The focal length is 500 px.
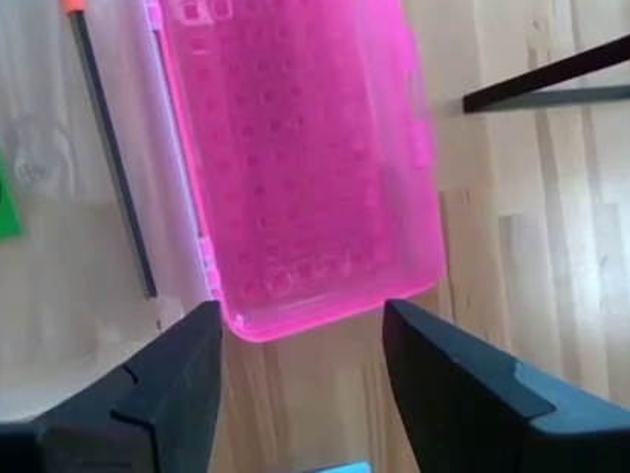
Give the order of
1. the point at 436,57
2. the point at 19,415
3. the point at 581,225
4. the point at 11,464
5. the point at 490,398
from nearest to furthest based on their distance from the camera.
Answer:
the point at 11,464, the point at 490,398, the point at 19,415, the point at 436,57, the point at 581,225

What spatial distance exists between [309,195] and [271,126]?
0.045 m

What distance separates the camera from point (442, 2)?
1.095 ft

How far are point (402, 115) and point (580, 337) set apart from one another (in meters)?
0.225

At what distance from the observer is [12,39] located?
0.223m

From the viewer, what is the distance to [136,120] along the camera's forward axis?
246mm

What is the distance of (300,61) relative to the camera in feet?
0.945

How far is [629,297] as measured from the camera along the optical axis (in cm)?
41.1

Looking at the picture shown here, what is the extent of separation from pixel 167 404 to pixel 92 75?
22.2 cm

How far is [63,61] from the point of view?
9.17 inches

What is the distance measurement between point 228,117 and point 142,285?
103mm

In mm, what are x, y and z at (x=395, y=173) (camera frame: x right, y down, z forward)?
(48, -39, 311)

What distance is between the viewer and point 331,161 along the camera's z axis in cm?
29.7

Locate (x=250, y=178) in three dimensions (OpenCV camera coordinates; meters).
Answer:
(-0.037, -0.033, 0.276)

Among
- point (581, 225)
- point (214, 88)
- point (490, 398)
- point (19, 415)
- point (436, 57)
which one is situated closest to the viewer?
point (490, 398)

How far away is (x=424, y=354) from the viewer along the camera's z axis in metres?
0.086

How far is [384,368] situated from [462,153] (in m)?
0.150

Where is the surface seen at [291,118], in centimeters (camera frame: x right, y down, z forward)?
(-1.4, -6.8, 28.6)

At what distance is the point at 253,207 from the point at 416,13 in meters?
0.169

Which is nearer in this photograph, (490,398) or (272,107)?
(490,398)

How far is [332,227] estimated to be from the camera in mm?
298

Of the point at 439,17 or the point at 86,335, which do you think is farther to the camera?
the point at 439,17

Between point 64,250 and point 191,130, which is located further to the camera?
point 191,130
